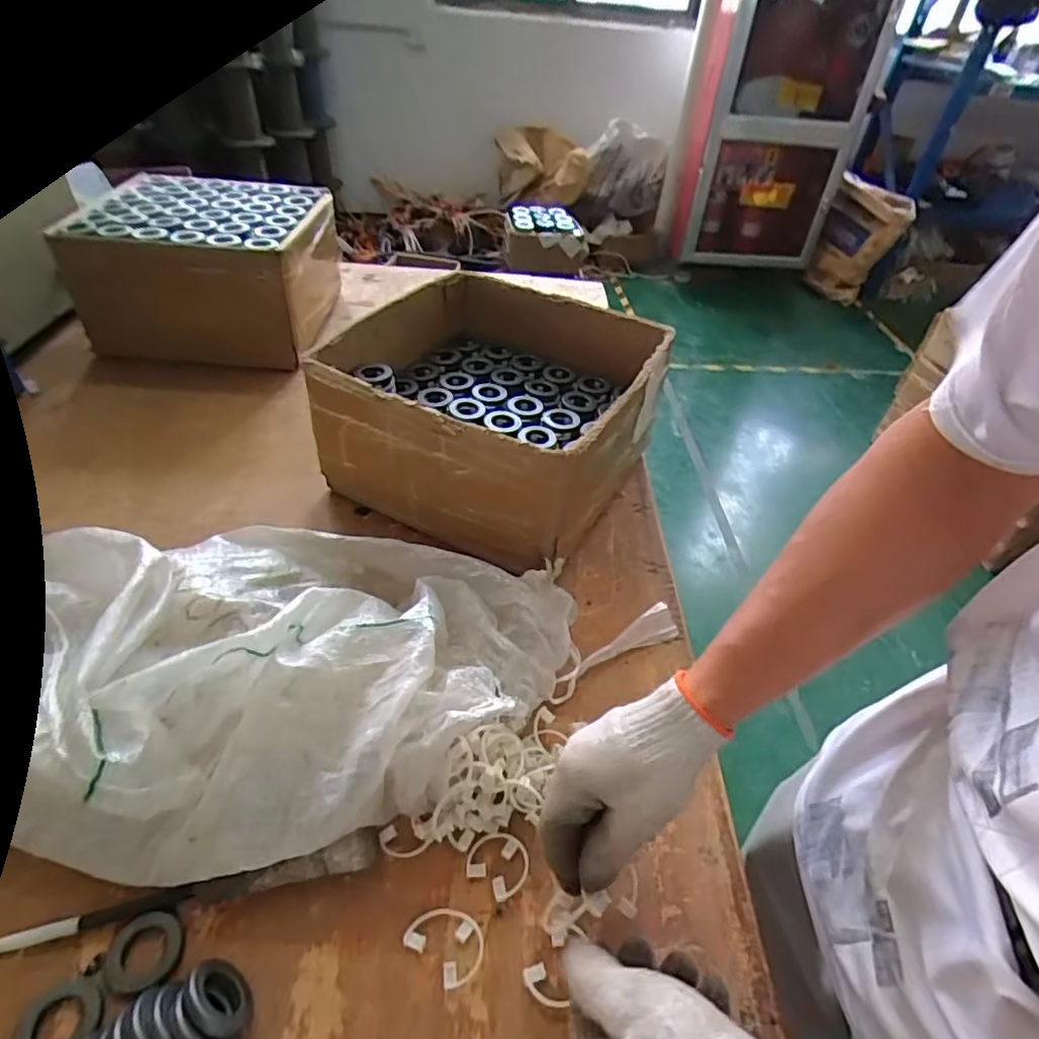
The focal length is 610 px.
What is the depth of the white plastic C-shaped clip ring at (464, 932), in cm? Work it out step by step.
Edge pixels: (418, 916), (474, 976)
Real span: about 5.5 cm
Span in pixels = sqrt((474 - 418)^2 + (976 - 916)^2) = 82 px
Depth = focal length * real span / span in pixels = 610 * 5.5 / 82 = 40.9 cm
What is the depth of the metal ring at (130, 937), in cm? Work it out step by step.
Edge pixels: (143, 914), (143, 991)
Real span: about 4.9 cm
Span in pixels = 991 - 914 = 77 px
Depth = focal length * real span / span in pixels = 610 * 4.9 / 77 = 38.8 cm
